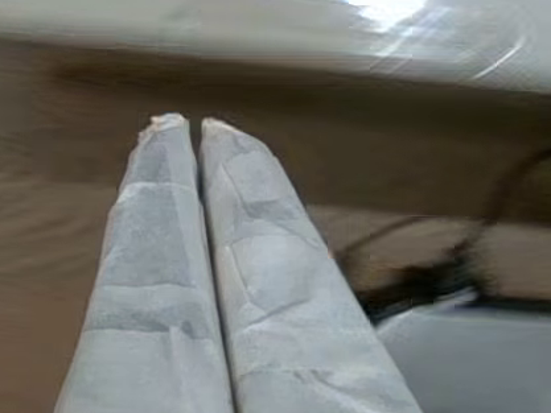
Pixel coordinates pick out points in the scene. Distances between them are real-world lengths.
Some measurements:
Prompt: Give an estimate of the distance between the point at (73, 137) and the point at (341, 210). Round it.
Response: Measured in 3D, the distance from the point at (73, 137) to the point at (341, 210) is 29 cm.

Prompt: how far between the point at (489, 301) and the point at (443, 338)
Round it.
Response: The point at (443, 338) lies at a distance from the point at (489, 301) of about 5 cm.

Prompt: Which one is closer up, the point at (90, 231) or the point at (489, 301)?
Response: When the point at (90, 231) and the point at (489, 301) are compared by distance to the camera, the closer is the point at (489, 301).

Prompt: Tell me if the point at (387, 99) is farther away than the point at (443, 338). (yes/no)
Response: yes

